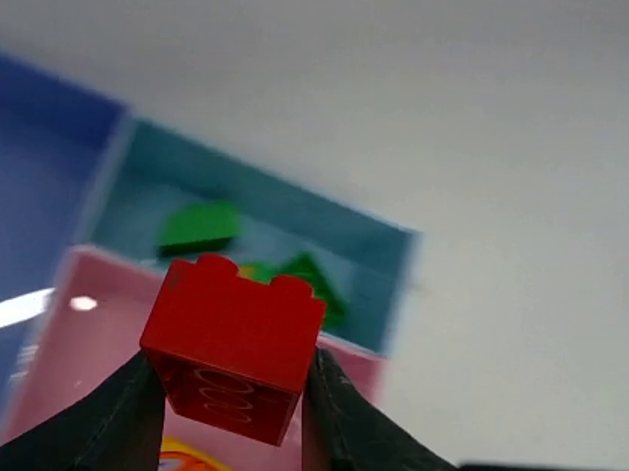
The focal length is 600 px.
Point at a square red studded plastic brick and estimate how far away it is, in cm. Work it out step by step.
Position in the image: (228, 341)
Opposite edges: (149, 318), (308, 369)
Size in pixels = √((308 - 149)² + (369 - 318)²) = 167 px
True size ≈ 3.1 cm
Distance from the camera = focal length · true size / size in pixels = 600 · 3.1 / 167 = 11.1 cm
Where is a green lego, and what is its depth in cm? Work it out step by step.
Position in the image: (208, 226)
Opposite edges: (162, 231), (239, 223)
Size in pixels = √((239 - 162)² + (231 - 223)²) = 77 px
True size ≈ 4.3 cm
Distance from the camera = focal length · true size / size in pixels = 600 · 4.3 / 77 = 33.5 cm
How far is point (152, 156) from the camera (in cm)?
33.0
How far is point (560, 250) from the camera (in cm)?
43.5
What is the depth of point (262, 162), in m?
0.387
